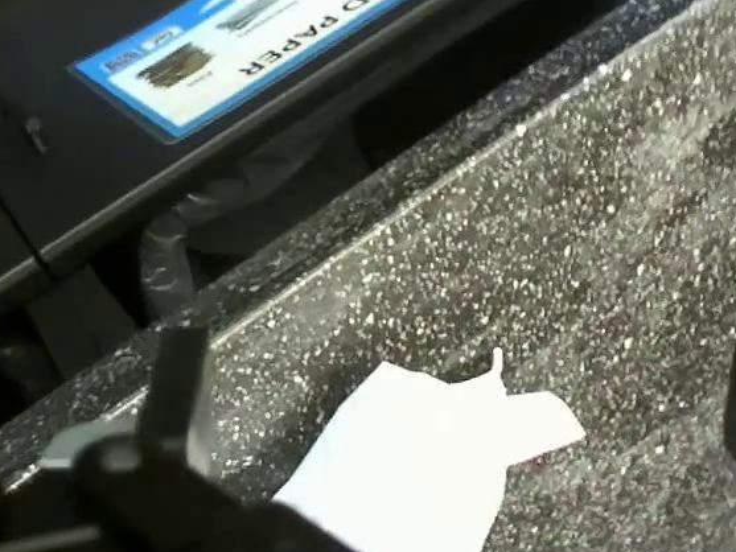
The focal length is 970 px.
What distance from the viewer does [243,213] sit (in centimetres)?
55.9

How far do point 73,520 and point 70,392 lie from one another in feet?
0.859

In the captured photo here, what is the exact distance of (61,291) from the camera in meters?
0.496

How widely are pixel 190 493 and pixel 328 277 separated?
26.2 centimetres

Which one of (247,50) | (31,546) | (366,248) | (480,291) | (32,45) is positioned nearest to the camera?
(31,546)

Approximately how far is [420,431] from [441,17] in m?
0.274

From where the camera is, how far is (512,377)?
0.437 m

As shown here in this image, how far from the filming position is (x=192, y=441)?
126 mm

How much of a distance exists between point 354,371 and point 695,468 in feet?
0.777

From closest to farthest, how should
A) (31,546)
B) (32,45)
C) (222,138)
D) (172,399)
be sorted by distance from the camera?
(31,546) → (172,399) → (222,138) → (32,45)

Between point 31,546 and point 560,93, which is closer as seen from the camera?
point 31,546

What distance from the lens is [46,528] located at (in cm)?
11.0

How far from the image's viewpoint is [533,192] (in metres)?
0.406

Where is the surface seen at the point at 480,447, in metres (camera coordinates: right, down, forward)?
(0.046, 0.071, 0.414)

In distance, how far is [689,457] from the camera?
528 mm

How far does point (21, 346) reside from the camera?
1.687 feet

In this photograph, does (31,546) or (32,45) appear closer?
(31,546)

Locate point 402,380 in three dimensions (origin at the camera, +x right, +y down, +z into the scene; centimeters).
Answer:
(1.3, 4.2, 39.8)

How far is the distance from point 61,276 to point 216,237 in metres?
0.094

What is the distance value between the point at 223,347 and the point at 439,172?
0.360 ft

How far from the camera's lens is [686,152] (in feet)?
1.454

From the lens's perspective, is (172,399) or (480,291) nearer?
(172,399)

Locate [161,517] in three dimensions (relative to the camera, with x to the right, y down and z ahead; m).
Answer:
(-0.022, 0.026, 0.103)
